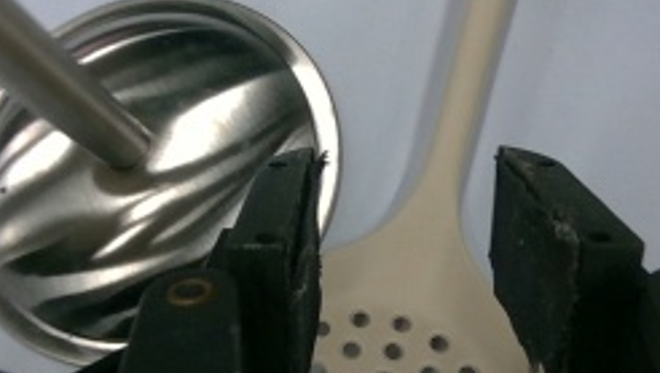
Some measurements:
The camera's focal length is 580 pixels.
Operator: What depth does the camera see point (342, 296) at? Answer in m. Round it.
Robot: I'd say 0.20m.
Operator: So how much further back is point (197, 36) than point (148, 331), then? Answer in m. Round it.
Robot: Point (197, 36) sits 0.16m further back.
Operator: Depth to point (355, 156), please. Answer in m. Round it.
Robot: Its depth is about 0.21m.
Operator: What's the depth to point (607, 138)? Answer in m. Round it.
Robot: I'd estimate 0.20m.
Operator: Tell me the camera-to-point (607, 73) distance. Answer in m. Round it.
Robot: 0.21m from the camera.
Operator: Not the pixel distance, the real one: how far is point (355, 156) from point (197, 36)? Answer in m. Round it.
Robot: Somewhere around 0.08m.
